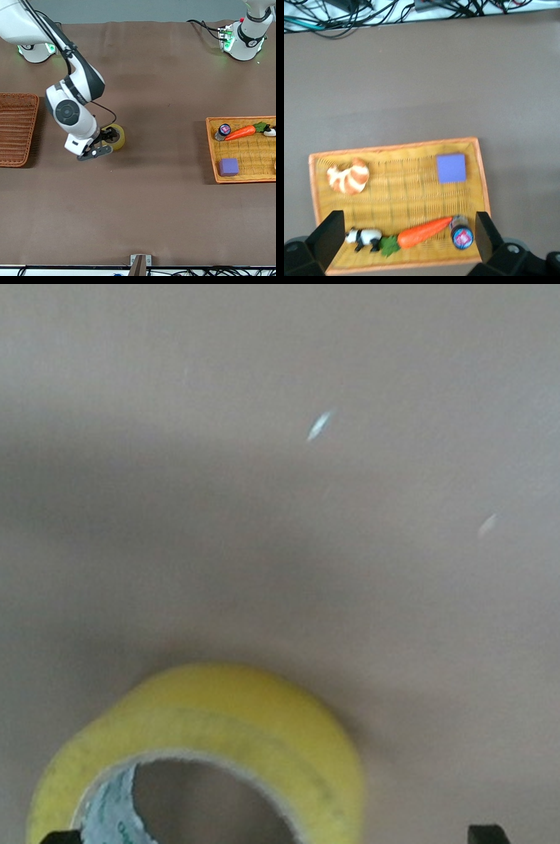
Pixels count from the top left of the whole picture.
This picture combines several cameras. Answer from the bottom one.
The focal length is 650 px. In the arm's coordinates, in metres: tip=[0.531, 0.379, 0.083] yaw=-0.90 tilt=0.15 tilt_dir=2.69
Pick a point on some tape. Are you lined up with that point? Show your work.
Tape: pixel (283, 745)
Spot straight below the gripper: (296, 787)
Offset right in the picture ≈ -0.005 m
Offset up in the picture ≈ 0.012 m
Picture right, in the arm's axes = (cos(yaw), sin(yaw)) = (cos(-0.90), sin(-0.90)) = (0.622, -0.783)
Picture up, in the arm's axes = (-sin(yaw), cos(yaw)) = (0.783, 0.622)
Move = offset right × picture right + offset up × picture up = -0.005 × (0.622, -0.783) + 0.012 × (0.783, 0.622) = (0.006, 0.011) m
Goal = tip + move = (0.531, 0.379) + (0.006, 0.011) = (0.537, 0.390) m
Distance to move = √(0.006² + 0.011²) = 0.013 m
Lined up (within 0.02 m)? 0.013 < 0.02, so yes
